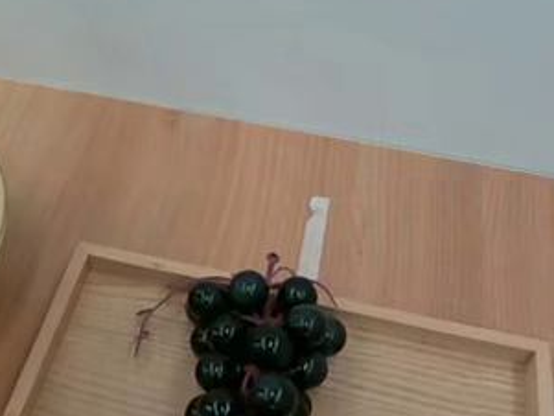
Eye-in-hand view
Is it the case that pixel (162, 126) lies farther from the camera than pixel (258, 348)?
A) Yes B) No
Answer: A) Yes
Give me the direct distance from pixel (212, 153) to pixel (37, 0).
A) 25.3 cm B) 15.0 cm C) 42.9 cm D) 72.6 cm
Answer: B) 15.0 cm
What's the distance to pixel (525, 225) from the camera position?
A) 46.9 cm B) 81.7 cm
Answer: A) 46.9 cm
